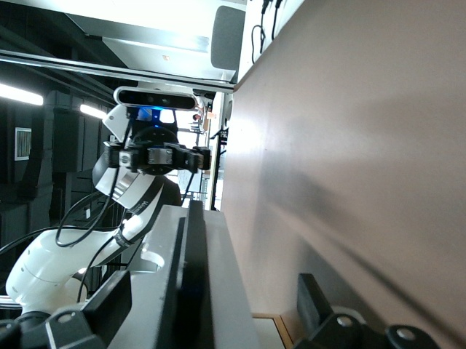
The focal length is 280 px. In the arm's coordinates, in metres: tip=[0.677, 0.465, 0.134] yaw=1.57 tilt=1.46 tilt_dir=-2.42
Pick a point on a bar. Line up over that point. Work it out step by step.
Bar: pixel (194, 280)
Going straight down, the gripper lands at: (216, 278)
Offset right in the picture ≈ 0.011 m (as if seen from straight overhead; perspective puts the point's pixel left of the landing spot)
Offset up in the picture ≈ -0.006 m
Picture right, in the arm's axes = (cos(yaw), sin(yaw)) = (cos(1.57), sin(1.57)) = (0.001, 1.000)
Picture up, in the arm's axes = (-sin(yaw), cos(yaw)) = (-1.000, 0.001)
Move = offset right · picture right + offset up · picture up = 0.011 · (0.001, 1.000) + (-0.006) · (-1.000, 0.001) = (0.006, 0.011) m
New position = tip + move = (0.677, 0.465) + (0.006, 0.011) = (0.683, 0.476) m
Distance to move = √(0.006² + 0.011²) = 0.013 m
Lined up before the move (within 0.02 m)? 0.013 < 0.02, so yes
